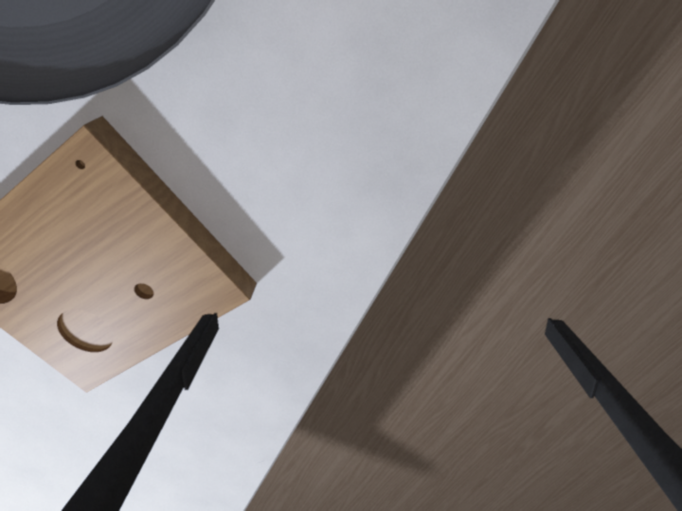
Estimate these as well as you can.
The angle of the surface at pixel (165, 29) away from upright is 64°.
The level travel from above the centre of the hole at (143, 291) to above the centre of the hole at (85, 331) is 54 millimetres.
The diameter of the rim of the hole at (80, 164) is 5 millimetres.
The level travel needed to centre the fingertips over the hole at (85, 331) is 192 millimetres.
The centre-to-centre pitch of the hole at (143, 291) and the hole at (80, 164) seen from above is 74 millimetres.
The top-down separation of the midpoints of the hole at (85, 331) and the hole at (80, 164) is 109 millimetres.
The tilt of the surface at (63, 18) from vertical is 87°.
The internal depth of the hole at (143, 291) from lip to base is 5 millimetres.
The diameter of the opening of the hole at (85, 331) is 34 millimetres.
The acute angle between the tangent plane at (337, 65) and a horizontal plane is 0°.
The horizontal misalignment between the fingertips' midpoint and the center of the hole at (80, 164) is 143 millimetres.
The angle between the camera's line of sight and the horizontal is 59°.
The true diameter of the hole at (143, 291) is 11 millimetres.
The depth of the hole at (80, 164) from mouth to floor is 4 millimetres.
